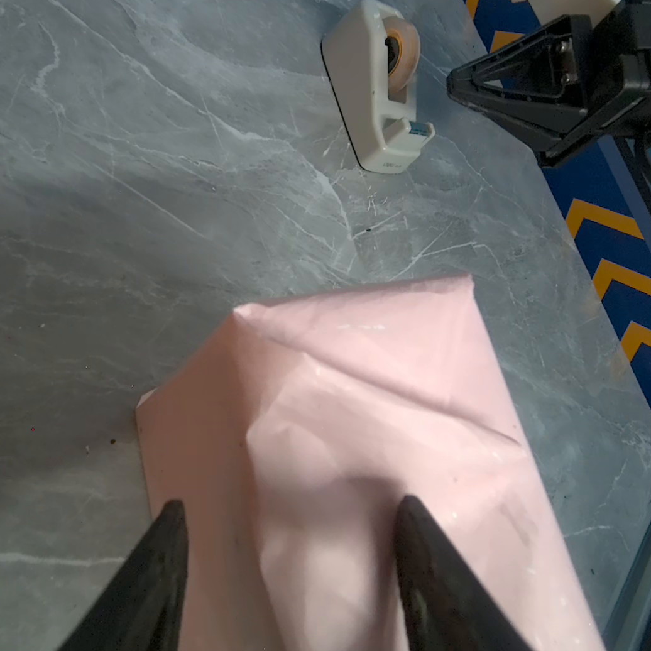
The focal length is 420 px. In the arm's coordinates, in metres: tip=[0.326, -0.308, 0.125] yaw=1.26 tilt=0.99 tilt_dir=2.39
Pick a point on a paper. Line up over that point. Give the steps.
Paper: pixel (338, 403)
Where the gripper would land: (288, 526)
Gap right in the picture ≈ 0.002 m
Gap up in the picture ≈ 0.024 m
Picture right, in the arm's axes = (cos(yaw), sin(yaw)) = (cos(1.26), sin(1.26)) = (0.306, 0.952)
Picture up, in the arm's axes = (-sin(yaw), cos(yaw)) = (-0.952, 0.306)
Move = gap right × picture right + gap up × picture up = 0.002 × (0.306, 0.952) + 0.024 × (-0.952, 0.306) = (-0.022, 0.009) m
Target = tip + move = (0.326, -0.308) + (-0.022, 0.009) = (0.304, -0.299) m
Distance to move = √((-0.022)² + 0.009²) = 0.024 m
Lined up already (within 0.02 m)? 0.024 ≥ 0.02, so no
